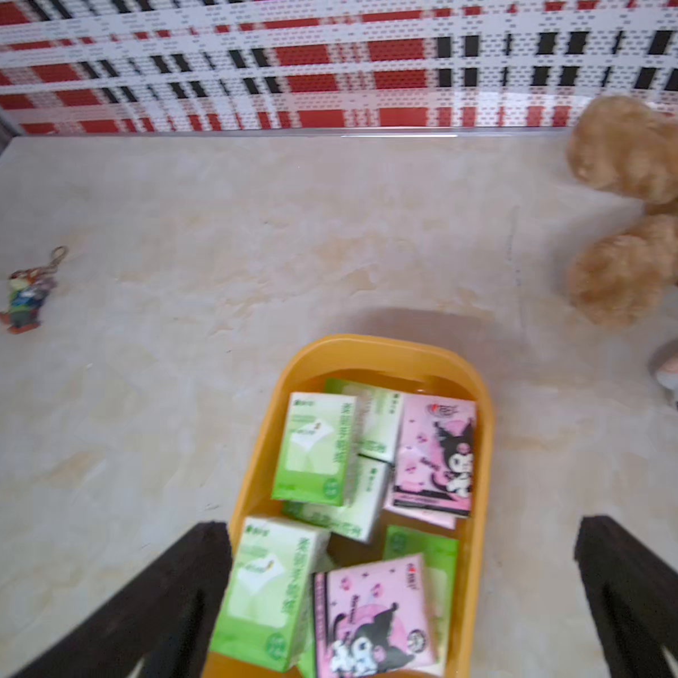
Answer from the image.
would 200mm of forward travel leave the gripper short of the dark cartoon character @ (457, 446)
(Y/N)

N

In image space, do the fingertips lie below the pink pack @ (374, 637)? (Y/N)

N.

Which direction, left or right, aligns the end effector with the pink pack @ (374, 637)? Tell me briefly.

My answer: left.

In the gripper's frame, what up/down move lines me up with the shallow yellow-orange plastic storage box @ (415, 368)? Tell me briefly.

It's 75mm down.

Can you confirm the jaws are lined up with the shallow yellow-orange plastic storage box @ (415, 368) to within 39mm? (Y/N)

N

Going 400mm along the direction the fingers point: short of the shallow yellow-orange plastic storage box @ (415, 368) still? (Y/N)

N

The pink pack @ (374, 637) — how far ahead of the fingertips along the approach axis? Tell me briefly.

66mm along the approach axis.

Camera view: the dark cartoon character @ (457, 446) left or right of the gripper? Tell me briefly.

Easy: right.

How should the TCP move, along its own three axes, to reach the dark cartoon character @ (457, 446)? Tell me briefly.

It's 41mm right, 98mm down and 146mm forward.

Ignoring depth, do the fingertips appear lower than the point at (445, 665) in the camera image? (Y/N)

N.

